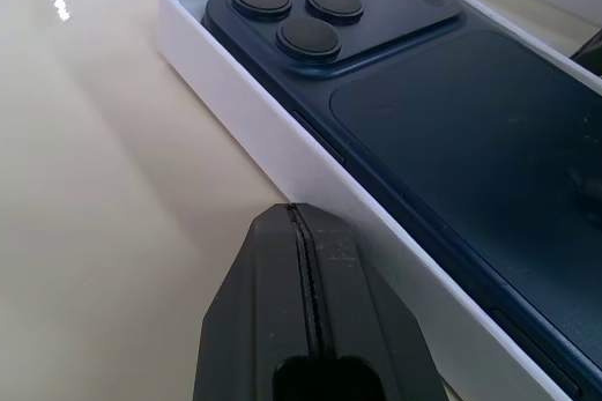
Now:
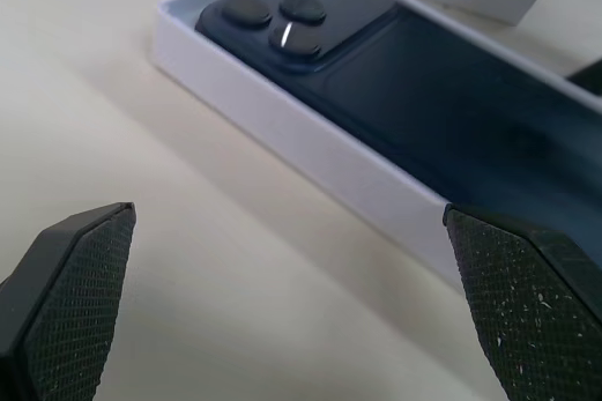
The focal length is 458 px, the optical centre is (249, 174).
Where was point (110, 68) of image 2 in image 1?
hidden
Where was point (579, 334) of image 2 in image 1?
on the gripper
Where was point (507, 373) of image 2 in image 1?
on the gripper
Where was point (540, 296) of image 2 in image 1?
on the gripper
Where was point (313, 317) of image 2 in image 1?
hidden
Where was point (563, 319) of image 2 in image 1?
on the gripper
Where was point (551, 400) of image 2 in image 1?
on the gripper
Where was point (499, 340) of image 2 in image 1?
on the gripper
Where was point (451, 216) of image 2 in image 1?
on the gripper
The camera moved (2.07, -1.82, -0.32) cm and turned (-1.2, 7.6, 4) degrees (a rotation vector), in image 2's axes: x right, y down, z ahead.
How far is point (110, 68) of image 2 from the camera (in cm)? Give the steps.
Match in image 1: hidden, so can't triangulate
Depth ~ 15.7 cm
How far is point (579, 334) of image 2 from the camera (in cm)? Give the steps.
Match in image 1: it moves with the camera, so can't triangulate
Depth ~ 6.1 cm
